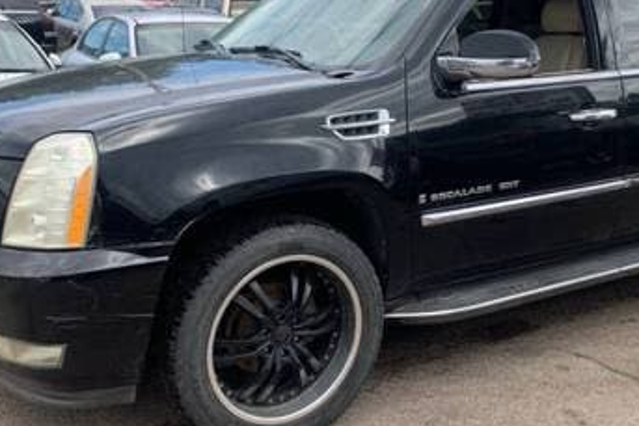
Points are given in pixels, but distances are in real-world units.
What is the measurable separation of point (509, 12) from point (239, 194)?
194cm

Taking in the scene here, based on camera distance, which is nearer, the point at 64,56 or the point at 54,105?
the point at 54,105

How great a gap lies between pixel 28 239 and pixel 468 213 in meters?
1.73

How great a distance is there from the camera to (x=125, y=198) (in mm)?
3155

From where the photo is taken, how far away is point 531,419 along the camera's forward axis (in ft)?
12.1

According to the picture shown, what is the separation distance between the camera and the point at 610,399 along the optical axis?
152 inches

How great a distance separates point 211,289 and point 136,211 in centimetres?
38

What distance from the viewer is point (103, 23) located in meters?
10.6

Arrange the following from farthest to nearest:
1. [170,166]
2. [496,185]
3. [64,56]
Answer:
[64,56] → [496,185] → [170,166]

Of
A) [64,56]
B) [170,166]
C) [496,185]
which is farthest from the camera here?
[64,56]

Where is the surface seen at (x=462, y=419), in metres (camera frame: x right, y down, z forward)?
(0.59, 0.84, 3.72)

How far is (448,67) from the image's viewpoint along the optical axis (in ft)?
12.2

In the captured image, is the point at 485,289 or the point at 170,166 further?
the point at 485,289

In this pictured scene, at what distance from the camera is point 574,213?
4.20 metres

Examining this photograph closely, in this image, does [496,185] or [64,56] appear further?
[64,56]

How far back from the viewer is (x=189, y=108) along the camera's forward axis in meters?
3.36

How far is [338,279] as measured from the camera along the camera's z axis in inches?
140

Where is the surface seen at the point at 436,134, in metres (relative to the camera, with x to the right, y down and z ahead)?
(0.48, -0.32, 3.71)

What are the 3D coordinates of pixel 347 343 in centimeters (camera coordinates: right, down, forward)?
(11, 52, 365)

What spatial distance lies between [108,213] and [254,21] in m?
1.95

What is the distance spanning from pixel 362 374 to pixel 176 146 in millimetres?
1197

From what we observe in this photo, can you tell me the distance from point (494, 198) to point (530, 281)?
1.53ft

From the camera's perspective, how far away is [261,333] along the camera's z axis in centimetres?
354
